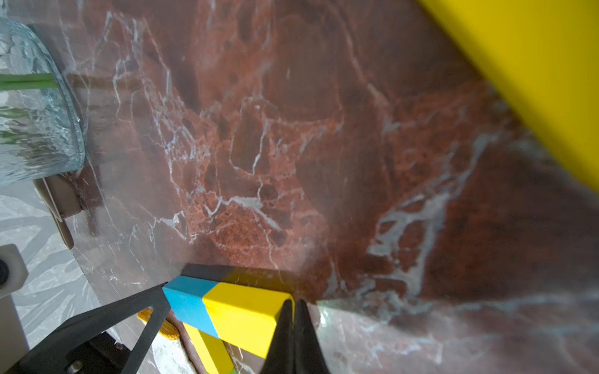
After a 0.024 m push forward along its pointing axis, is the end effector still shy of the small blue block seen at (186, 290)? yes
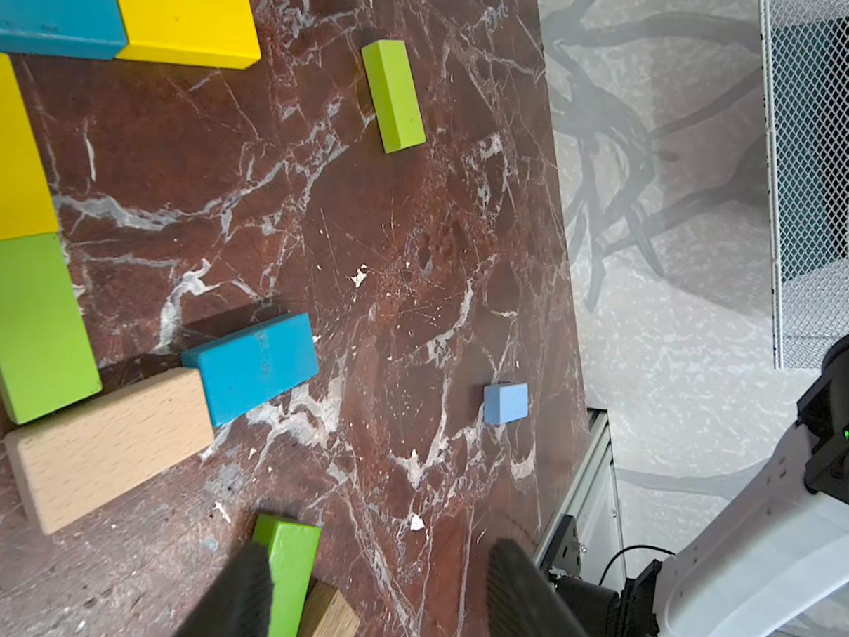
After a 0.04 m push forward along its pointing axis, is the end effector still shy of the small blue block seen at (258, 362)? yes
